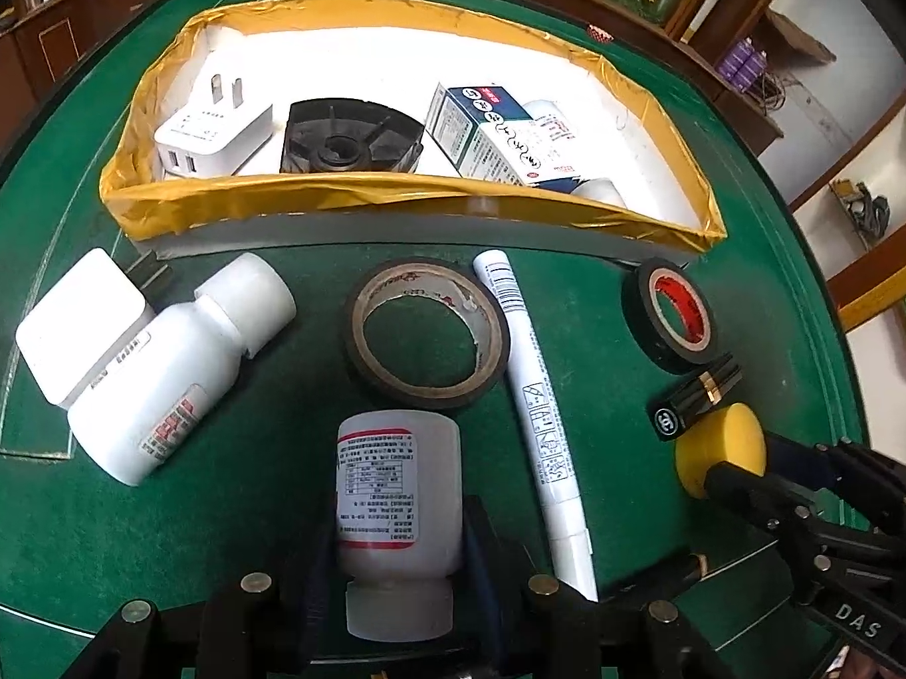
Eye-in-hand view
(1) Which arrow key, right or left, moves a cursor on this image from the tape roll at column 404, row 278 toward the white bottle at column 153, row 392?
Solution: Left.
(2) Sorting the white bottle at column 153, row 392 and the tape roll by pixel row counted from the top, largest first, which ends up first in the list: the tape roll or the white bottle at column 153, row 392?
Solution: The white bottle.
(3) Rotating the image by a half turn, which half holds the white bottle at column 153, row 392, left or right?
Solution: Right.
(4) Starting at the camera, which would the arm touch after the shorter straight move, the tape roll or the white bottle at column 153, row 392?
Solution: The white bottle.
